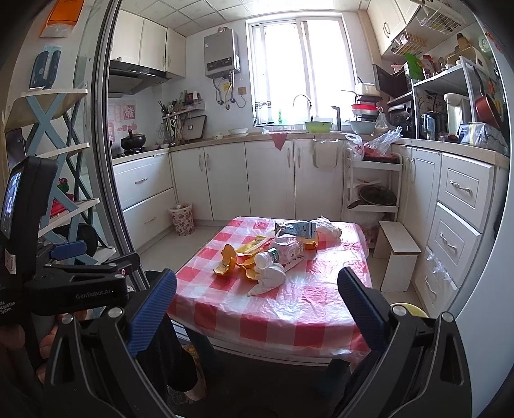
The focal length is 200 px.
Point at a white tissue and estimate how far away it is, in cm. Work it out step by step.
Position in the image: (270, 277)
Opposite edges: (260, 269), (269, 290)
Apparent span = sqrt((269 - 260)**2 + (290 - 269)**2) = 23 px
True span ~ 5.4 cm
Distance from the camera = focal length * true span / apparent span = 200 * 5.4 / 23 = 47.0 cm
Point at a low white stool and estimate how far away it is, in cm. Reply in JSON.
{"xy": [395, 243], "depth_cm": 82.1}
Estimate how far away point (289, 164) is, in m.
1.388
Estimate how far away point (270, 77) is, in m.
1.682
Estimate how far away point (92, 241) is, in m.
0.422
